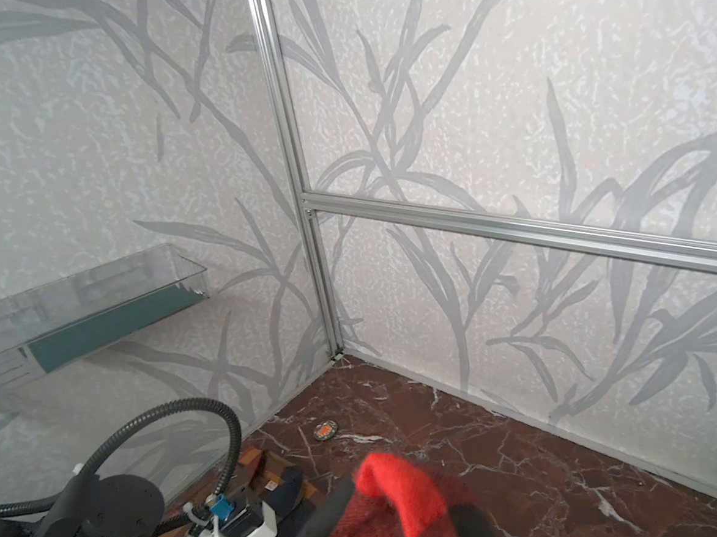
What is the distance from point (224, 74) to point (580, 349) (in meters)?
0.82

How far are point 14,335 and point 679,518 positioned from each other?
3.362 ft

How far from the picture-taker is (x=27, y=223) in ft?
2.24

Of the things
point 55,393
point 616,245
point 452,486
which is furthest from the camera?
point 55,393

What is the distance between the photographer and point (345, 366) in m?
1.05

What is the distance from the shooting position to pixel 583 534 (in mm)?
567

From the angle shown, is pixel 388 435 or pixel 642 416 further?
pixel 388 435

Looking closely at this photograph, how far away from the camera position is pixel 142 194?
78.2 centimetres

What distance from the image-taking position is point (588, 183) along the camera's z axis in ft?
1.87

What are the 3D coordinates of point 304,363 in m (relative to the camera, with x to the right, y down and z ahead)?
(-0.129, 0.234, 1.111)

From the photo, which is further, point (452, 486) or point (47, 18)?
point (47, 18)

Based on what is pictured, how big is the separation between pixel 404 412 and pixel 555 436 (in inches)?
12.19

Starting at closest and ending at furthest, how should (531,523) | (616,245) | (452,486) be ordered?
(452,486)
(616,245)
(531,523)

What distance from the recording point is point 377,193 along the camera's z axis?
862mm

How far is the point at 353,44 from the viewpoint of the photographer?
764mm

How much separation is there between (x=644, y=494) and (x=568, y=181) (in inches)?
19.40

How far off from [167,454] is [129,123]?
583mm

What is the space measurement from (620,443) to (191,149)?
0.94 metres

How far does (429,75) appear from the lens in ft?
2.25

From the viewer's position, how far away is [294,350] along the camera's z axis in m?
1.08

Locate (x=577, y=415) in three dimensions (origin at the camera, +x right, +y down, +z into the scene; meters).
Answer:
(0.424, 0.266, 0.727)

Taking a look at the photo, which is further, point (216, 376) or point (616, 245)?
point (216, 376)

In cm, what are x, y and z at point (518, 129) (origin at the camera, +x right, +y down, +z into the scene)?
(25.0, -20.2, 61.4)
